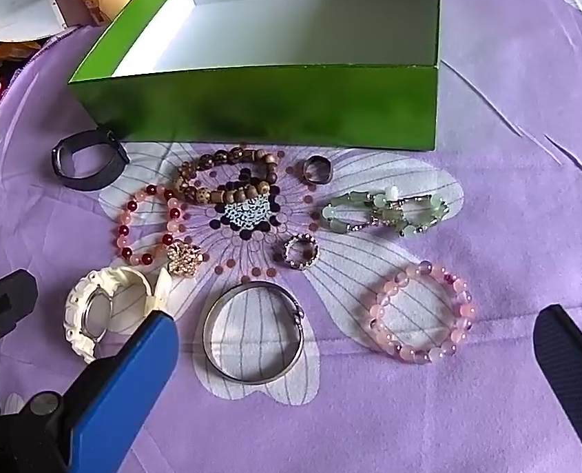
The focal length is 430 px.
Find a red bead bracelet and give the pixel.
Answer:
(148, 224)

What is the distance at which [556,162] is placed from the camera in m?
0.24

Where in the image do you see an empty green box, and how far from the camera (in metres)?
(268, 104), 0.260 metres

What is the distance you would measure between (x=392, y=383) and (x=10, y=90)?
1.848ft

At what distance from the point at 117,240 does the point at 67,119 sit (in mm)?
185

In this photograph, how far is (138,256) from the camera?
0.931 feet

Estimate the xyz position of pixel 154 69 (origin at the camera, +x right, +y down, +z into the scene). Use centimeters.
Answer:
(-14.0, -15.9, 38.3)

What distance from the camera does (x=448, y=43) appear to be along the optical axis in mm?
310

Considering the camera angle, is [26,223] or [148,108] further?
[26,223]

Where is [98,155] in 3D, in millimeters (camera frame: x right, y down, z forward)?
(-173, -66, 345)

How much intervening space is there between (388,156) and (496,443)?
0.19m

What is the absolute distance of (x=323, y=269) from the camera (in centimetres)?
24.8

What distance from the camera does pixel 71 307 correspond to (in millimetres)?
229

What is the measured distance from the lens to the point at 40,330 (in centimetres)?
27.5

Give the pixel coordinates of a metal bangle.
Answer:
(253, 333)

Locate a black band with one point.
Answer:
(85, 159)

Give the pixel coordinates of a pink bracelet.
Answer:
(419,313)

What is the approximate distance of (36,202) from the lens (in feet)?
1.11

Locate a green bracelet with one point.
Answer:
(385, 209)

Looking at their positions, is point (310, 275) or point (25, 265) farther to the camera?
point (25, 265)

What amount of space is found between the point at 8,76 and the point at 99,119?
0.35 metres

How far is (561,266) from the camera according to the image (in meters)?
0.21

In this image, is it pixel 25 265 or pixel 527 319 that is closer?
pixel 527 319
